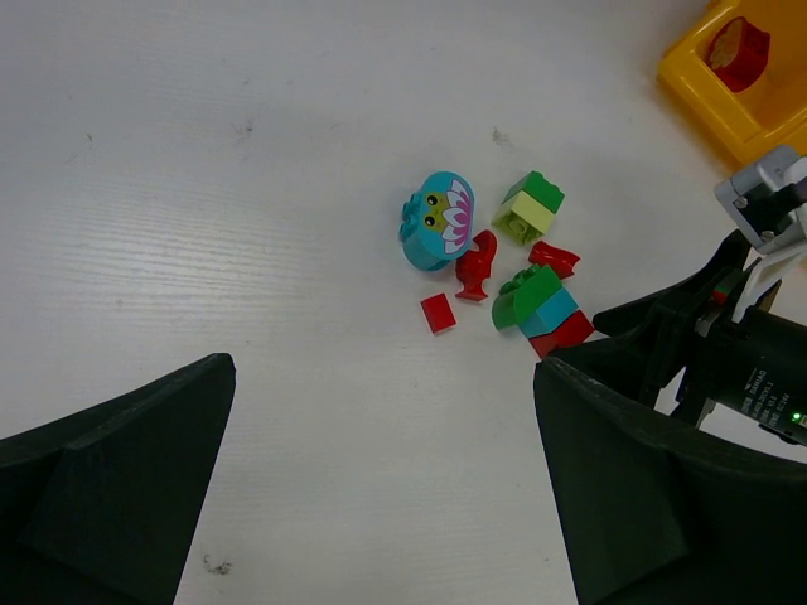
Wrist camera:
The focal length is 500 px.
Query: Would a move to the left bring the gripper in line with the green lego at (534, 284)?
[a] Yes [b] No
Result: b
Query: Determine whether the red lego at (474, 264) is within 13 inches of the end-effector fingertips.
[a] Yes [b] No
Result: a
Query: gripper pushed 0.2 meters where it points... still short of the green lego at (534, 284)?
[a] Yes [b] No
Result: b
